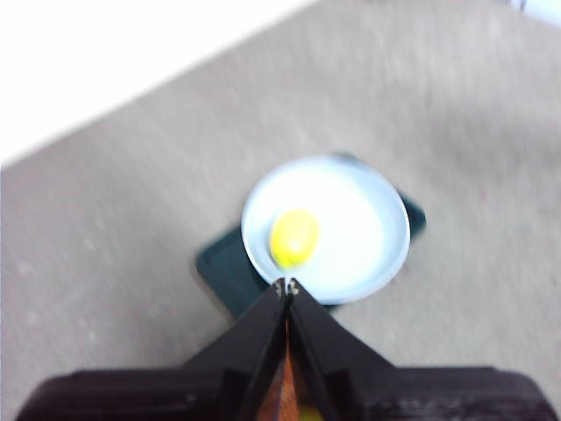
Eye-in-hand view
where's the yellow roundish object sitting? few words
on the pale round dish
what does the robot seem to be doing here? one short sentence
It seems to be doing a pick-and-place task, though whether it's picking up or placing isn't clear from one frame.
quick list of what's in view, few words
gripper, pale round dish, yellow roundish object, dark flat base, grey speckled surface, partly hidden orange-red thing
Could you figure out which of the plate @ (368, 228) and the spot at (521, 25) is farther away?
spot at (521, 25)
